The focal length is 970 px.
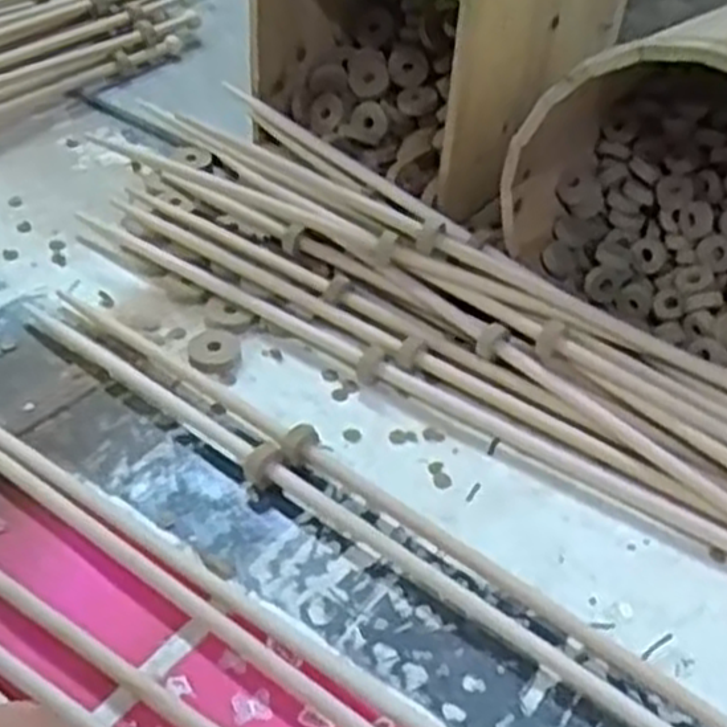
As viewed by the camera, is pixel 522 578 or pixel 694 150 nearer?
pixel 522 578

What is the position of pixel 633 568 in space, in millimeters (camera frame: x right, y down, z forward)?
(153, 116, 542)

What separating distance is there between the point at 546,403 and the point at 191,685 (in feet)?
0.916

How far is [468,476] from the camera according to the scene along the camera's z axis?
58.9 centimetres

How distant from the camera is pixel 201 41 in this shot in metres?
0.979

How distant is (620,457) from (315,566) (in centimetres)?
20.3

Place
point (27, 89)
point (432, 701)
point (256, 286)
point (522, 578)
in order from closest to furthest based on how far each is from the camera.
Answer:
point (432, 701) → point (522, 578) → point (256, 286) → point (27, 89)

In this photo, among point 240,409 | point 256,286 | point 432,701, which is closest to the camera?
point 432,701

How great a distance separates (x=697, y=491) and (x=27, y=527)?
15.40 inches

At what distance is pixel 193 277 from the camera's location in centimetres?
70.9

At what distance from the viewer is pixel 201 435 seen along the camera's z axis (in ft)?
1.983

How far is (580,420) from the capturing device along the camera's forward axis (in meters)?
0.611

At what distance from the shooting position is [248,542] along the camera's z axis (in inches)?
21.64

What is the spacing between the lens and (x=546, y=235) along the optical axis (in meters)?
0.676

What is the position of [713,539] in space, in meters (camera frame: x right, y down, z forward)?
(0.204, 0.103, 0.558)

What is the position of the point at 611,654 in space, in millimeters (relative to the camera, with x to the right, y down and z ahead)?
(129, 152, 499)

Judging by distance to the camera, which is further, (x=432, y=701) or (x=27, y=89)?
(x=27, y=89)

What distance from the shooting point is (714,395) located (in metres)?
0.601

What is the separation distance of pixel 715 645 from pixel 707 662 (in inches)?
0.50

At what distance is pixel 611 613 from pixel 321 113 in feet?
1.606

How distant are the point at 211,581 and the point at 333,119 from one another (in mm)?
436

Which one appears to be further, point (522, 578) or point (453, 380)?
point (453, 380)

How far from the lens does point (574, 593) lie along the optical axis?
52.9cm
